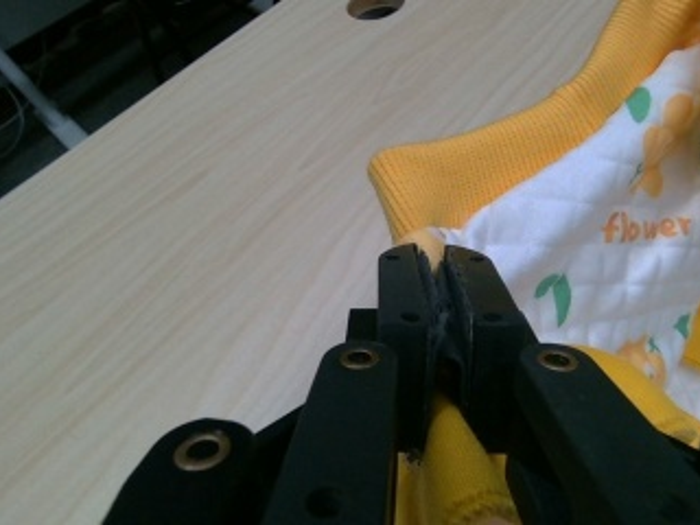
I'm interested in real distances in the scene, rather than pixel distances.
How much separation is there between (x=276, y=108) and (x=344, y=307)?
0.178 m

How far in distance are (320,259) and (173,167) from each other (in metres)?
0.142

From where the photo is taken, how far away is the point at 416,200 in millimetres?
109

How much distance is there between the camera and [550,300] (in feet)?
0.398

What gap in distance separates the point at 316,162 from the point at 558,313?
0.717 ft

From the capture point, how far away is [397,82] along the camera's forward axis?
33.9cm

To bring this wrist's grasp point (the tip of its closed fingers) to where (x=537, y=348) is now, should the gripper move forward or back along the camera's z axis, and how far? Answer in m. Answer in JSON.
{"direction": "back", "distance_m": 0.041}

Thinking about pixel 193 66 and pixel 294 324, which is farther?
pixel 193 66

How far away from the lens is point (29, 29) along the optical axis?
4.666 feet

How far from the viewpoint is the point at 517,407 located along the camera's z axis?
0.072 meters

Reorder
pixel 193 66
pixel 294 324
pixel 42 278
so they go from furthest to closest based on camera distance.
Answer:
pixel 193 66
pixel 42 278
pixel 294 324

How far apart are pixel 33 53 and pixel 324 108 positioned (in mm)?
1847

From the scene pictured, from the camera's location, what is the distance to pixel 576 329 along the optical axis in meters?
0.129

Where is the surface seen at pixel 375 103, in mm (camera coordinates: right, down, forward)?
(18, -111, 332)

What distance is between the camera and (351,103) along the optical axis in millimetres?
337

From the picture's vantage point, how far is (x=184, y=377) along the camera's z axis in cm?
24.7

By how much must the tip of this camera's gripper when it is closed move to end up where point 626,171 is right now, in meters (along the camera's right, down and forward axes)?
(0.051, -0.031, 0.003)

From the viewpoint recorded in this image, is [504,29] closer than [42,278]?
No

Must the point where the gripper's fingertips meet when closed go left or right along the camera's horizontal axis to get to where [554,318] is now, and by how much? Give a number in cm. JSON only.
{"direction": "right", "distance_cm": 3.5}

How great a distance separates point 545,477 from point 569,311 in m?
0.073

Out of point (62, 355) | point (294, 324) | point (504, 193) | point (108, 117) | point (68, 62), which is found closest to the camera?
point (504, 193)

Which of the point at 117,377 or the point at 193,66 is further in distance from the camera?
the point at 193,66

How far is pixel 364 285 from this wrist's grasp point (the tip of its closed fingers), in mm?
142

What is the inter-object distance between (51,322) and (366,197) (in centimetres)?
19.5

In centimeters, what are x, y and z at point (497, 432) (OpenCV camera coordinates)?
(2.5, 2.8, 7.7)

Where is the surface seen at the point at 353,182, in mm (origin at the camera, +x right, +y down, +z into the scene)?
(3, -49, 296)

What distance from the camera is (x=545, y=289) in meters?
0.119
